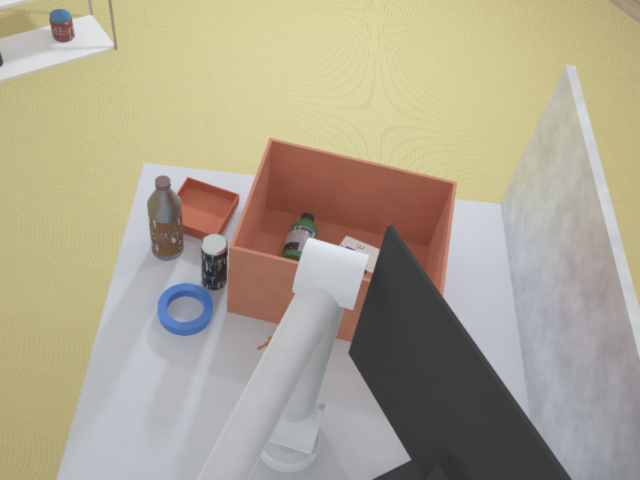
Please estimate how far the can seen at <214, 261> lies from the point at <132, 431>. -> 0.35 m
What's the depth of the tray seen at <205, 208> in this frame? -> 1.66 m
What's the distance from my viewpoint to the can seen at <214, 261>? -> 1.44 m
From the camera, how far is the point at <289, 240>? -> 1.56 m
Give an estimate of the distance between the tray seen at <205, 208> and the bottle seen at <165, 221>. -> 0.21 m
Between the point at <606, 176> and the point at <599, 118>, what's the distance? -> 0.34 m
